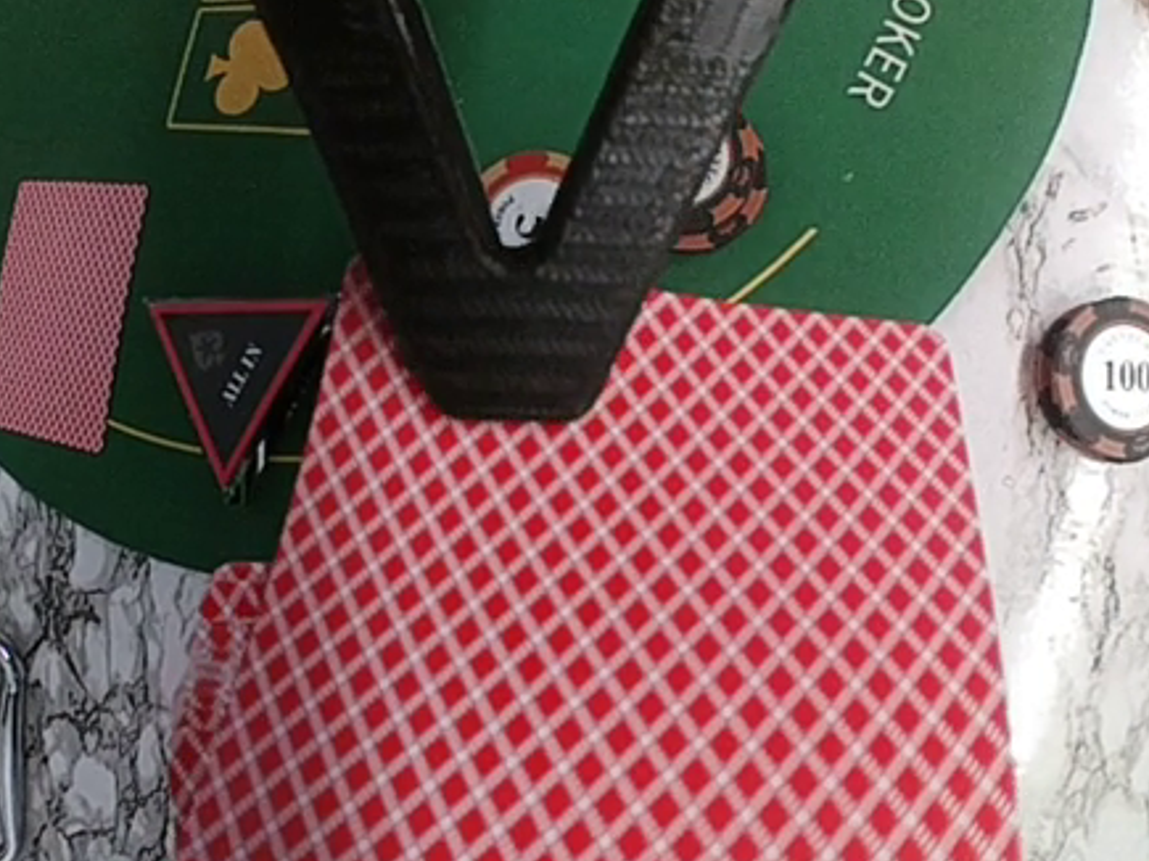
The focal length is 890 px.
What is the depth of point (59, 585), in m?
0.280
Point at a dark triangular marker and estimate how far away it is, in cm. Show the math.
Position in the image: (233, 349)
Edges: (241, 303), (244, 464)
Size in the image = √((244 − 241)² + (464 − 303)²) = 161 px
True size ≈ 4.6 cm
Distance from the camera = focal length × true size ÷ size in the image = 890 × 4.6 ÷ 161 = 25.4 cm
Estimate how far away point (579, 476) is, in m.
0.079
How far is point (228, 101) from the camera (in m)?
0.253
